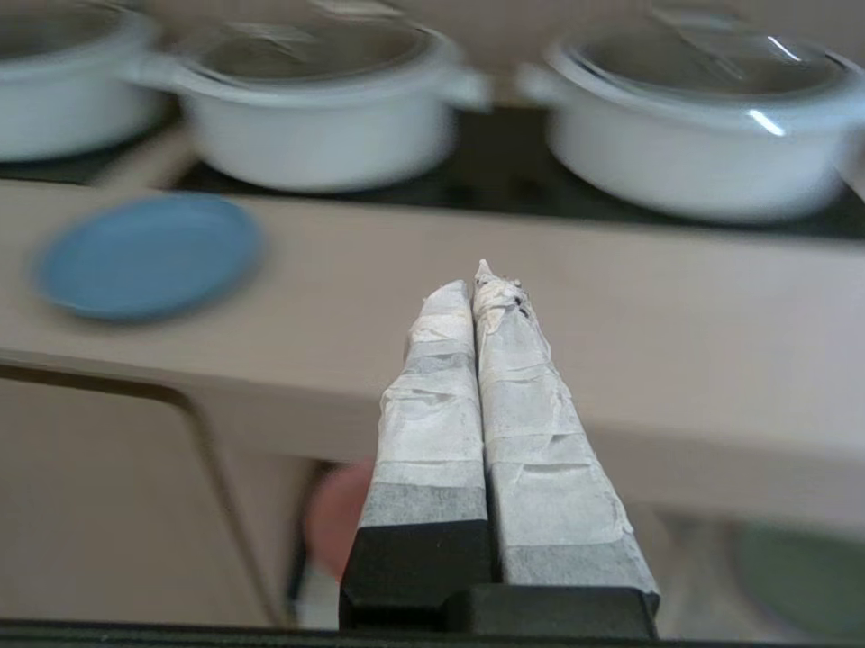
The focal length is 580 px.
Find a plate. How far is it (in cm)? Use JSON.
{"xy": [149, 256], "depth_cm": 57.1}
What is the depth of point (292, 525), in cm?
76.6
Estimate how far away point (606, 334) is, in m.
0.49
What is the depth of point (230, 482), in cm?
56.3
